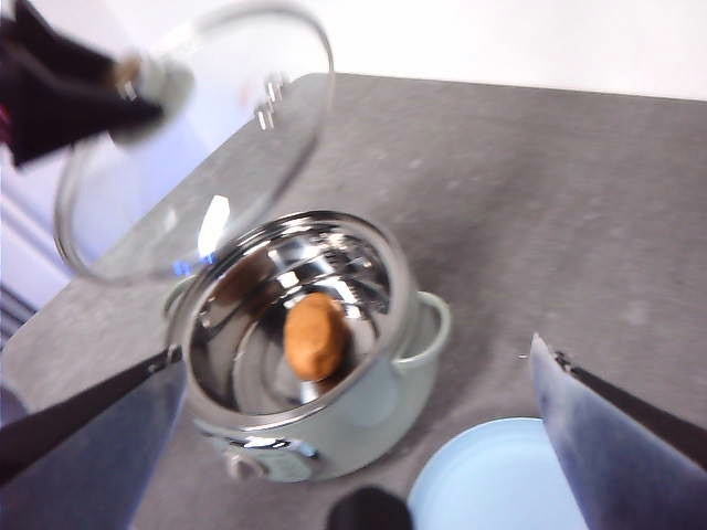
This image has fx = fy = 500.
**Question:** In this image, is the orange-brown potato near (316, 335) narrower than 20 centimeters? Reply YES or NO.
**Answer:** YES.

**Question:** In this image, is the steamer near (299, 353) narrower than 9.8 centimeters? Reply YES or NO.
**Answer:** NO.

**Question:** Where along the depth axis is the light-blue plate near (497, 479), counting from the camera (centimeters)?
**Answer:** 42.3 centimeters.

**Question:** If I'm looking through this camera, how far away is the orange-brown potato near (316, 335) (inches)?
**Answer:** 17.9 inches.

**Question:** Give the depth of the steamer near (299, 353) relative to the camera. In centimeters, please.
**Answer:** 45.1 centimeters.

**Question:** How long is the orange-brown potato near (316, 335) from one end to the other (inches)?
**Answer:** 3.4 inches.

